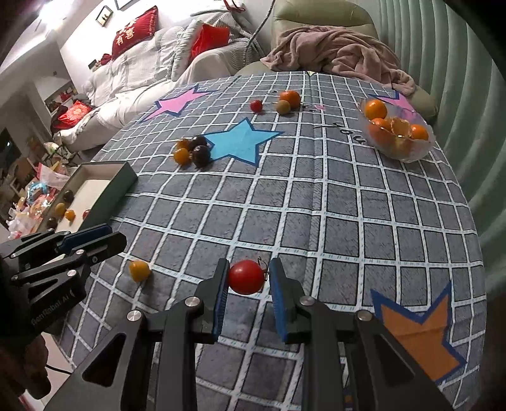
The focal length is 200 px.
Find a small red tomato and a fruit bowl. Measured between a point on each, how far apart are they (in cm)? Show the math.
Small red tomato: at (246, 279), depth ≈ 10.7 cm
Fruit bowl: at (403, 136), depth ≈ 17.7 cm
Offset across the image ≈ 24.6 cm
Depth offset = 17.7 − 10.7 = 7.0 cm
Distance = √(offset across the image² + depth offset²) = √(24.6² + 7.0²) = 25.6 cm
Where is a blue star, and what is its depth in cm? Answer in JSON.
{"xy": [239, 142], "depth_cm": 26.7}
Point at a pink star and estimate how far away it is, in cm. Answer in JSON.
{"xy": [173, 106], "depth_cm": 43.8}
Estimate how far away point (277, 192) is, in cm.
20.3
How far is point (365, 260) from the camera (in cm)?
14.4
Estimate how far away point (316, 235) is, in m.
0.17
